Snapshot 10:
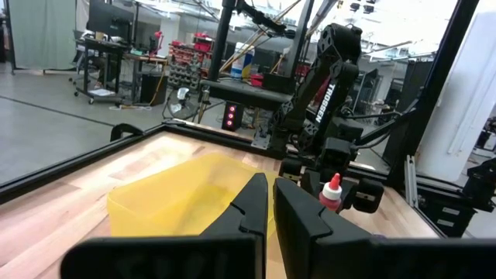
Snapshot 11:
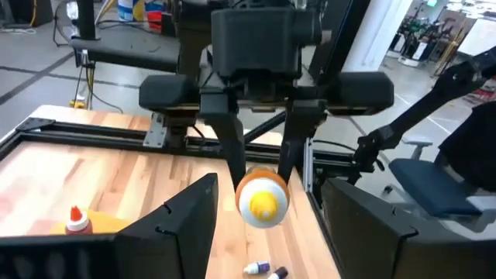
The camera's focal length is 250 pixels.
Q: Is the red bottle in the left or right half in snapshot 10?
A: right
